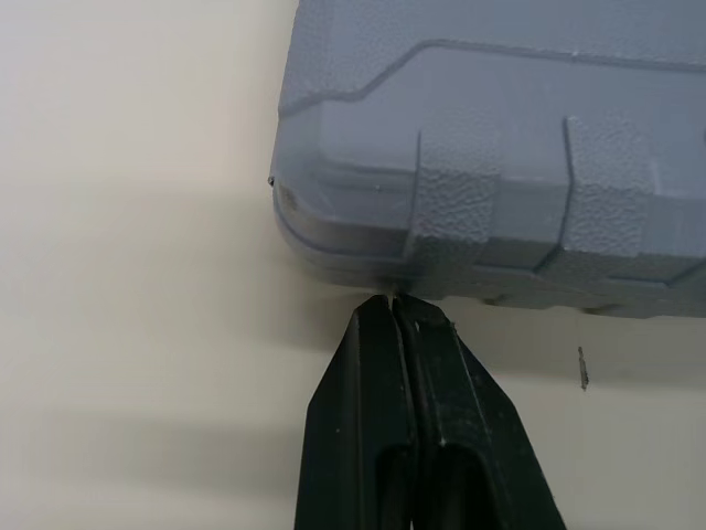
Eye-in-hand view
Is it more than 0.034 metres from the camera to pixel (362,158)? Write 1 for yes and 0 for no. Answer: 1
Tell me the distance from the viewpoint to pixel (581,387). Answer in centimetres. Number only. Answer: 9.6
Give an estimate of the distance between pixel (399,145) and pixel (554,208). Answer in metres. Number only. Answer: 0.024
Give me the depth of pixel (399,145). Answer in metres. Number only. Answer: 0.062
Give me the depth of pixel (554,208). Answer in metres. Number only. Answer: 0.062
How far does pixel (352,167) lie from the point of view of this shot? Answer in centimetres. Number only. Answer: 6.2
